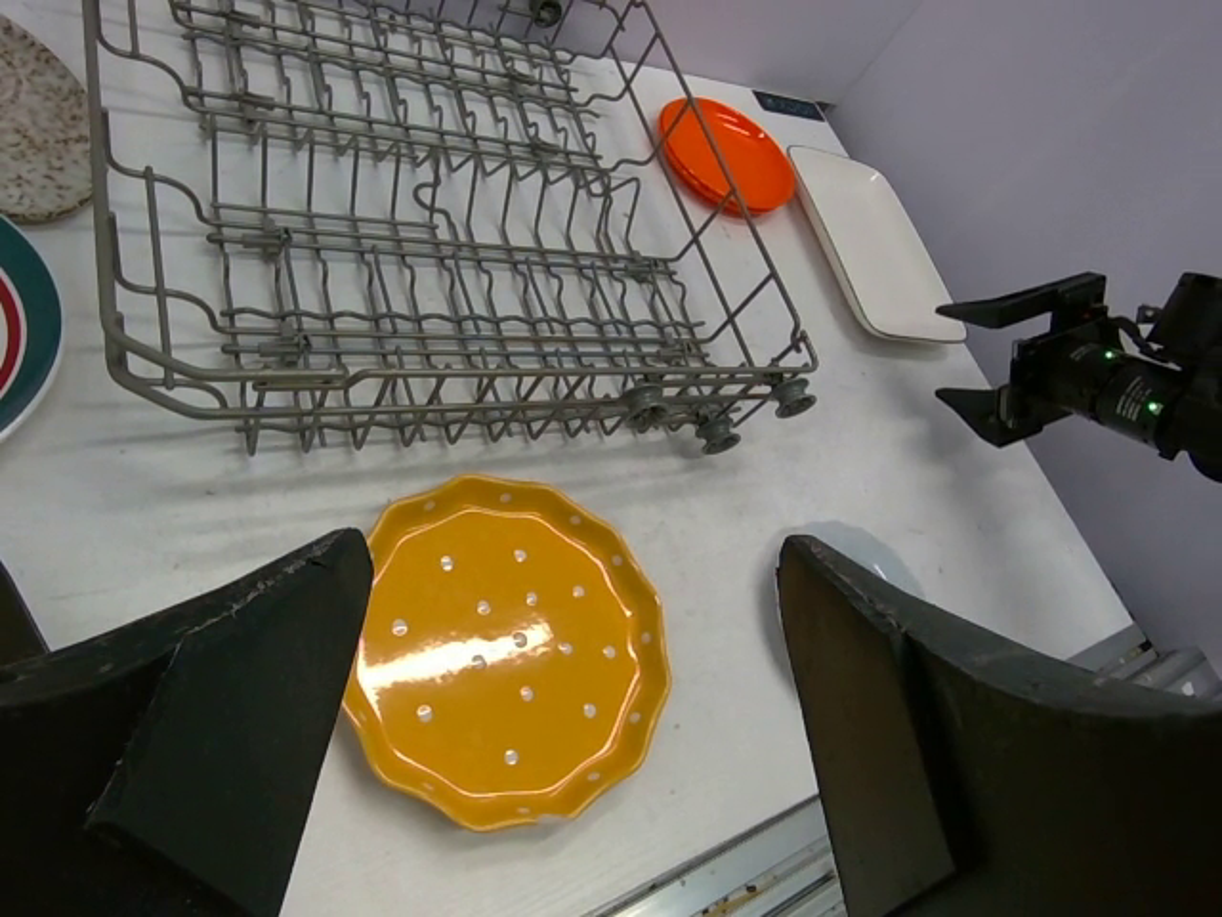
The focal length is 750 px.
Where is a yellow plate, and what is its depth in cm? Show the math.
Pixel: (510, 679)
Opposite edges: (485, 830), (538, 485)
Size in the image = √((538 - 485)² + (830 - 485)²) = 349 px
True size ≈ 19.4 cm
Depth = focal length · true size / size in the image = 750 · 19.4 / 349 = 41.7 cm
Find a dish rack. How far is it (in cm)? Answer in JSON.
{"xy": [396, 220], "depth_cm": 53.4}
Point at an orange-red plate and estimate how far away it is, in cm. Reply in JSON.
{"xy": [757, 163], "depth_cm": 77.0}
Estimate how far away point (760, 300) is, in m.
0.692
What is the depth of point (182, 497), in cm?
38.8
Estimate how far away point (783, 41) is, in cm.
84.4
